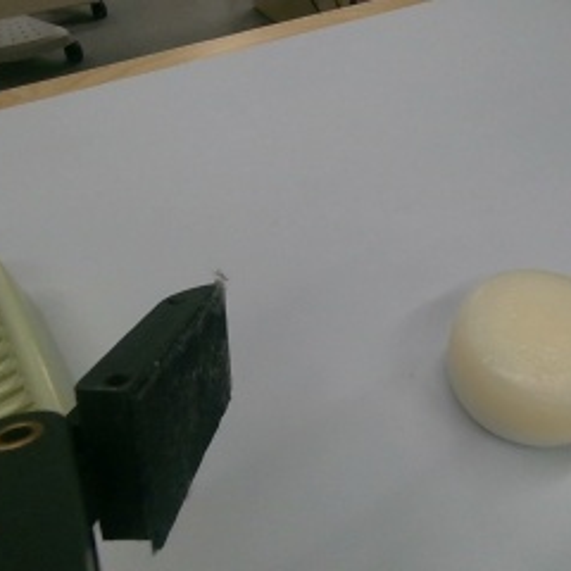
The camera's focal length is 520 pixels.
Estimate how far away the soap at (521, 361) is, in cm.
19.5
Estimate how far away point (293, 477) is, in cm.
18.2
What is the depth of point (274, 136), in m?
0.32
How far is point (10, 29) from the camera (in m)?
1.60
